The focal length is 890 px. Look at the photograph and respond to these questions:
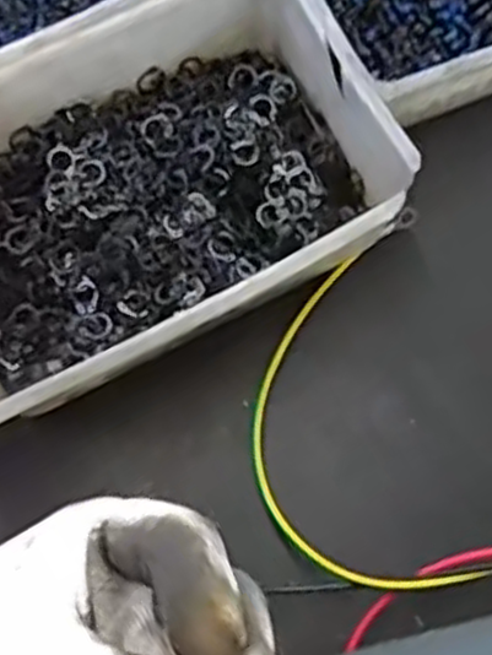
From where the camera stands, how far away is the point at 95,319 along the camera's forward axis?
0.384 m

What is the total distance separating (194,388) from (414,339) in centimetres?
10.0

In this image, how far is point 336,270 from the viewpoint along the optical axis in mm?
394

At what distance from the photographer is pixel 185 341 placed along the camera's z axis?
385 mm

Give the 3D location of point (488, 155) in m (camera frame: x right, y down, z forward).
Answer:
(0.112, -0.078, 0.414)

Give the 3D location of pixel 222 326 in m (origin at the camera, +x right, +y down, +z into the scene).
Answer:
(-0.010, 0.000, 0.387)

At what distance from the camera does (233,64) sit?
1.374 feet

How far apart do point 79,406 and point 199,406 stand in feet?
0.169

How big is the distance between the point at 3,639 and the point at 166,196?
0.716 ft

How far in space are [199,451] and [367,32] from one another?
8.51 inches

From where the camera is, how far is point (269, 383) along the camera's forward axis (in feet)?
1.228

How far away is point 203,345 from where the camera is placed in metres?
0.386

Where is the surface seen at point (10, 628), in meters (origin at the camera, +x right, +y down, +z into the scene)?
(-0.061, 0.078, 0.225)

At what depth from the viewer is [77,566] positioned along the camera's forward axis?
23.5cm

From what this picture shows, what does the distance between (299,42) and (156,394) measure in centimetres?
16.3

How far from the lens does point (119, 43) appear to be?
0.399m

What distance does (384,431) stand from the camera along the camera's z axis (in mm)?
375

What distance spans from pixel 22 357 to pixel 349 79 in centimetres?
17.9
